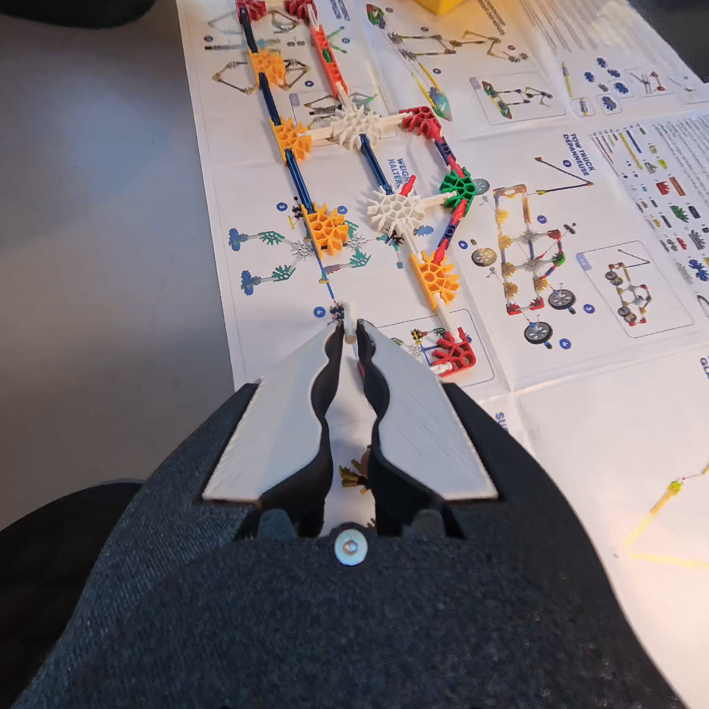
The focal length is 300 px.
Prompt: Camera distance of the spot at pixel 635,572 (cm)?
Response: 14.3

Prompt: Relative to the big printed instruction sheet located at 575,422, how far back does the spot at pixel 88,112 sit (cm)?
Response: 3.5

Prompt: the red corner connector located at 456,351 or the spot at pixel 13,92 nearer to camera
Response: red corner connector located at 456,351

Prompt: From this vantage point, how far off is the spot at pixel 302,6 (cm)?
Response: 24.3

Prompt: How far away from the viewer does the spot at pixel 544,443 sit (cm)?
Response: 16.0

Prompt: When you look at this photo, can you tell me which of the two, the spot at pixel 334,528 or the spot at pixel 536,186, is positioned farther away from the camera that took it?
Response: spot at pixel 536,186

